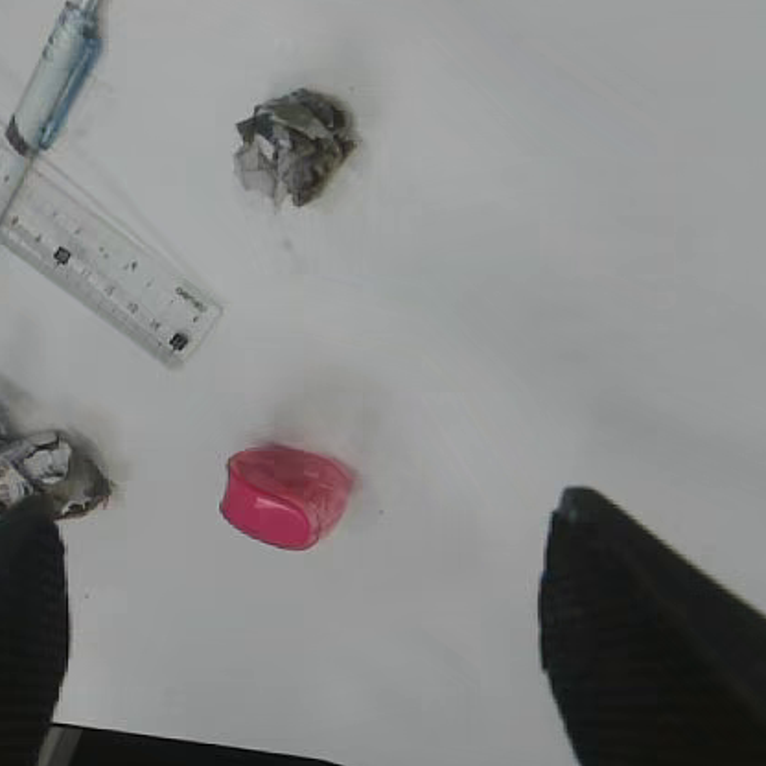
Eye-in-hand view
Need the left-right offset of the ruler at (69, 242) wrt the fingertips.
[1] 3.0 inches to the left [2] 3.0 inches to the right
[1] 3.0 inches to the left

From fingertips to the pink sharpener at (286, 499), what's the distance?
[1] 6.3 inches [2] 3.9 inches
[1] 6.3 inches

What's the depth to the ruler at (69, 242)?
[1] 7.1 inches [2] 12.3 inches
[2] 12.3 inches

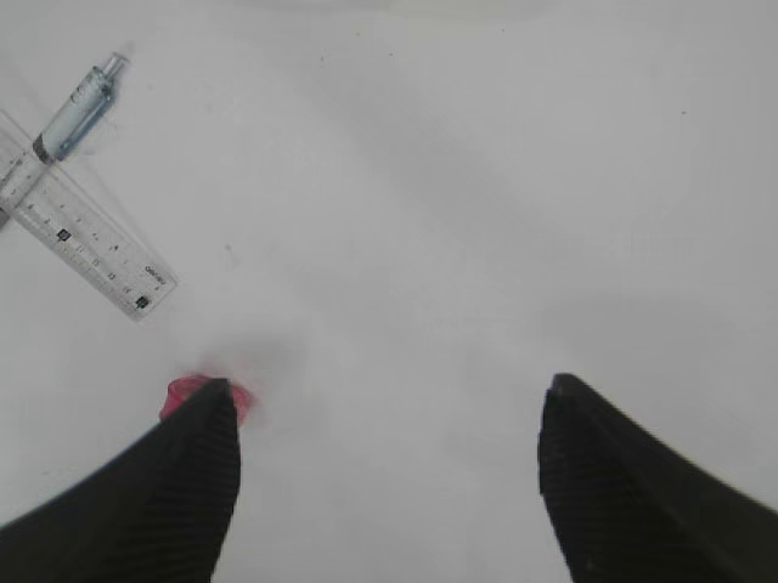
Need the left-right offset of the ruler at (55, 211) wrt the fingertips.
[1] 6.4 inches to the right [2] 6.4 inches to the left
[2] 6.4 inches to the left

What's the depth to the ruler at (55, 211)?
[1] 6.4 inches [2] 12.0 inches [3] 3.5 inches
[2] 12.0 inches

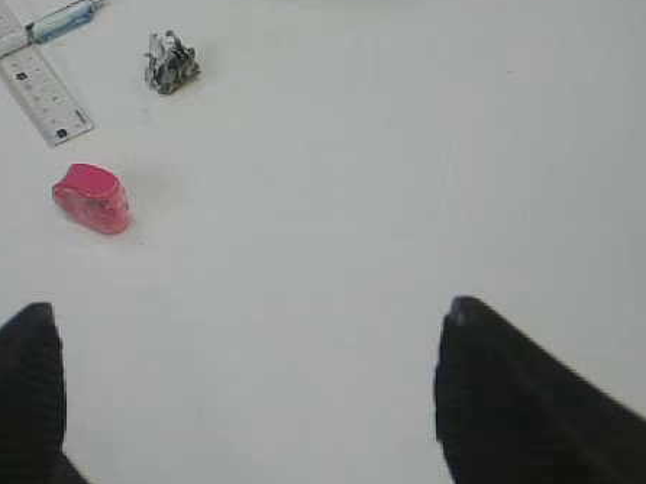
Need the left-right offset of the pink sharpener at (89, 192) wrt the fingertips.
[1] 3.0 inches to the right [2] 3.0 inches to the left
[2] 3.0 inches to the left

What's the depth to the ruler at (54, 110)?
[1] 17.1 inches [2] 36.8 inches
[1] 17.1 inches

